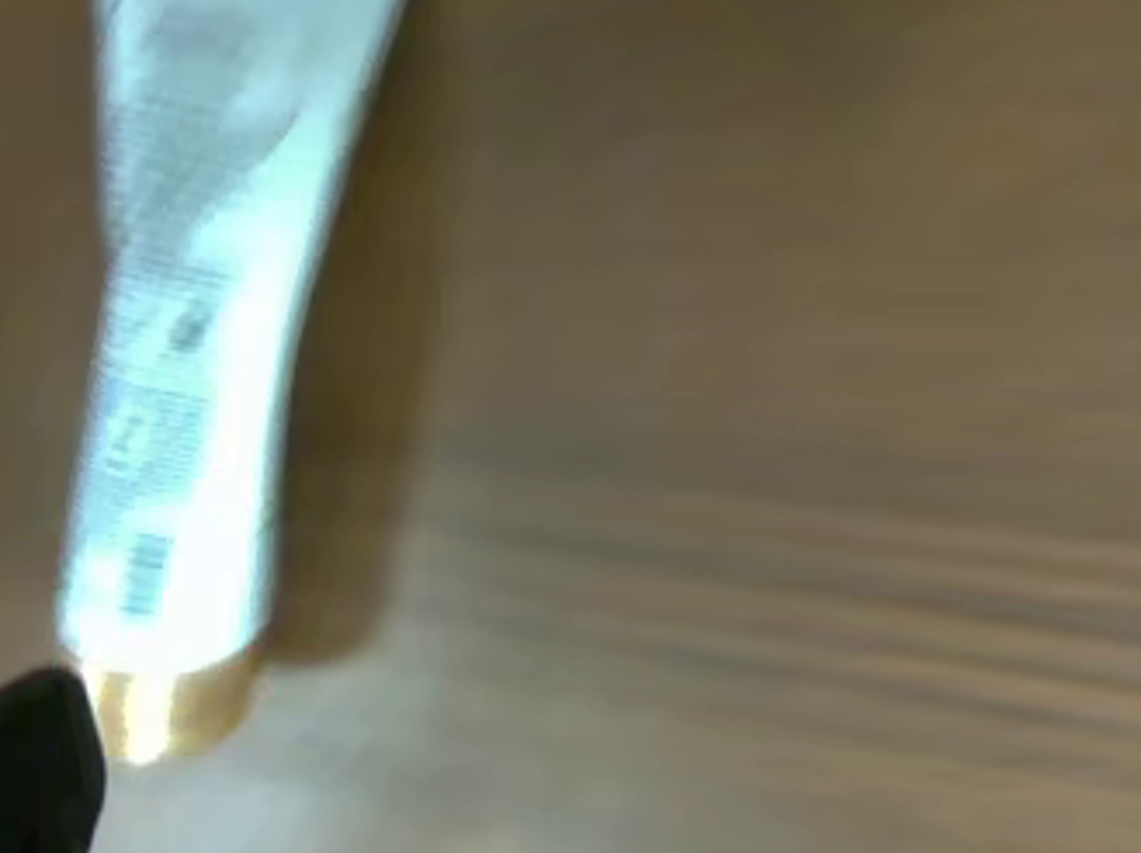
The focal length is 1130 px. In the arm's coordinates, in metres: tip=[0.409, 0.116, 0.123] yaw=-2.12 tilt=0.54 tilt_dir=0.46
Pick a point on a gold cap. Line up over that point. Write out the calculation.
Gold cap: pixel (164, 712)
Where the gripper would land: (971, 420)
Offset right in the image ≈ -0.188 m
Offset up in the image ≈ -0.090 m
Image right, in the arm's axes = (cos(yaw), sin(yaw)) = (cos(-2.12), sin(-2.12)) = (-0.522, -0.853)
Image up, in the arm's axes = (-sin(yaw), cos(yaw)) = (0.853, -0.522)
Move = offset right × image right + offset up × image up = -0.188 × (-0.522, -0.853) + (-0.090) × (0.853, -0.522) = (0.021, 0.207) m
Target = tip + move = (0.409, 0.116) + (0.021, 0.207) = (0.430, 0.323) m
Length of the move = √(0.021² + 0.207²) = 0.208 m
Lined up before moving (within 0.02 m)? 0.208 ≥ 0.02, so no
